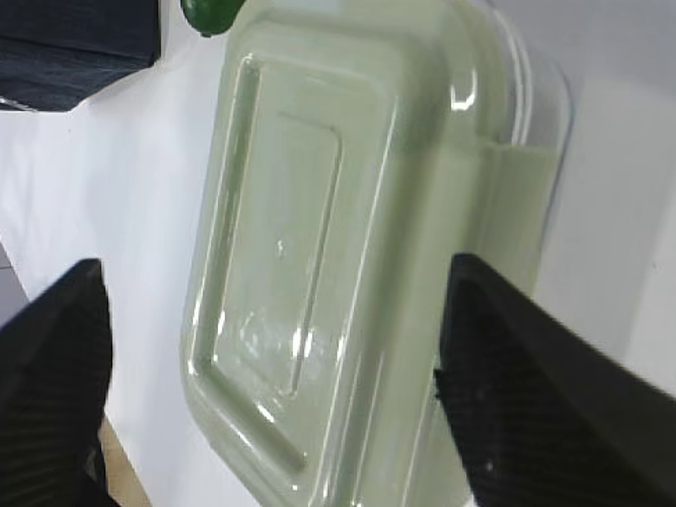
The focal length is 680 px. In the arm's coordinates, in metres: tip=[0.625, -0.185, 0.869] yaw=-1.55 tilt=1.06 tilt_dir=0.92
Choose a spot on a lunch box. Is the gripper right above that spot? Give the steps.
Lunch box: pixel (344, 228)
Spot straight below the gripper: (578, 287)
Offset right in the image: about -0.022 m
Offset up in the image: about 0.014 m
Image right, in the arm's axes = (cos(yaw), sin(yaw)) = (cos(-1.55), sin(-1.55)) = (0.021, -1.000)
Image up, in the arm's axes = (-sin(yaw), cos(yaw)) = (1.000, 0.021)
Move = offset right * image right + offset up * image up = -0.022 * (0.021, -1.000) + 0.014 * (1.000, 0.021) = (0.014, 0.022) m
Goal = tip + move = (0.625, -0.185) + (0.014, 0.022) = (0.639, -0.163) m
Length of the move = sqrt(0.014^2 + 0.022^2) = 0.026 m
Lined up (within 0.02 m)? 0.026 >= 0.02, so no
